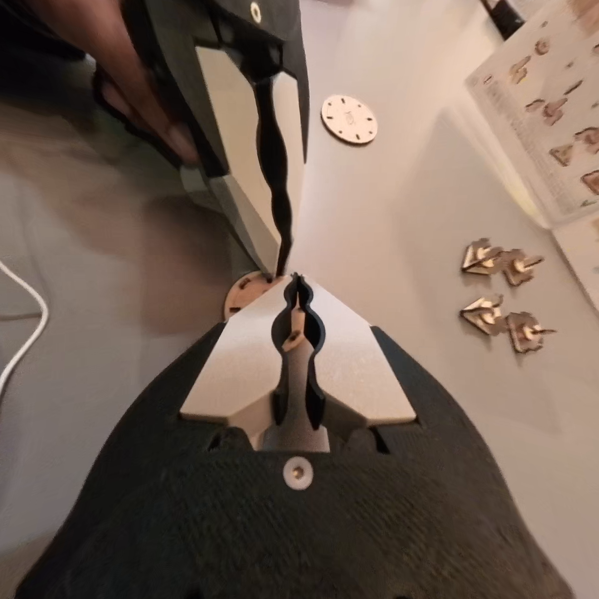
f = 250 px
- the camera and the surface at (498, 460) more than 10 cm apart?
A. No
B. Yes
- B. Yes
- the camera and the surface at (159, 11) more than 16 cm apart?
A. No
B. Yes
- A. No
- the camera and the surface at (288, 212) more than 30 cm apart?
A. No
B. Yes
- A. No
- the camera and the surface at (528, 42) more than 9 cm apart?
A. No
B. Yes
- B. Yes
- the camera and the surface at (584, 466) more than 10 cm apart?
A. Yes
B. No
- A. Yes
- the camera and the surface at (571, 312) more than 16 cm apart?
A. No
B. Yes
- B. Yes
